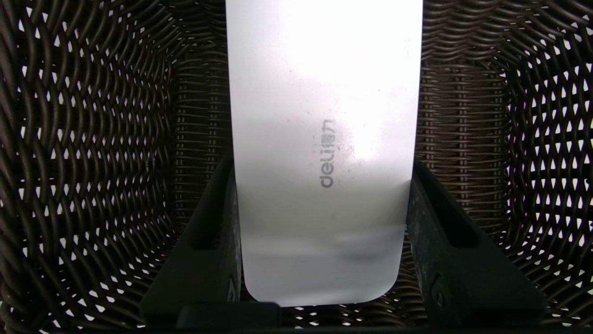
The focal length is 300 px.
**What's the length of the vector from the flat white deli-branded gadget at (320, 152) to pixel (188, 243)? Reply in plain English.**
The distance is about 2.1 inches.

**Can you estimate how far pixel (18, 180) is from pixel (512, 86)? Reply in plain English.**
It comes to 10.8 inches.

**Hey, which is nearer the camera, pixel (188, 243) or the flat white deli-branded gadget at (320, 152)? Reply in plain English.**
Pixel (188, 243) sits closer.

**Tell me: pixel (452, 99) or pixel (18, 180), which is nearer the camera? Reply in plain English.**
Pixel (18, 180) is closer to the camera.

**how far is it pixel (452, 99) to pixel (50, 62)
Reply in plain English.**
Roughly 9.0 inches in a straight line.

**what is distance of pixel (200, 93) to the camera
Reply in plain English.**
Close to 8.0 inches.

